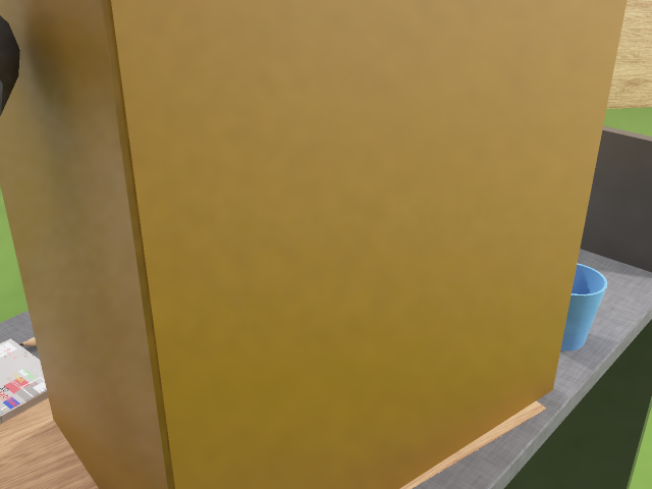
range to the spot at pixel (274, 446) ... 591 millimeters
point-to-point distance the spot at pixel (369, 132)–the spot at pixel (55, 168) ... 230 millimeters
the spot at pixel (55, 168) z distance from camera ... 529 millimeters
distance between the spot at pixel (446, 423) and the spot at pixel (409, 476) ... 66 millimeters
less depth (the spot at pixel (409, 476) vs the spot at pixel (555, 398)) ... the spot at pixel (409, 476)
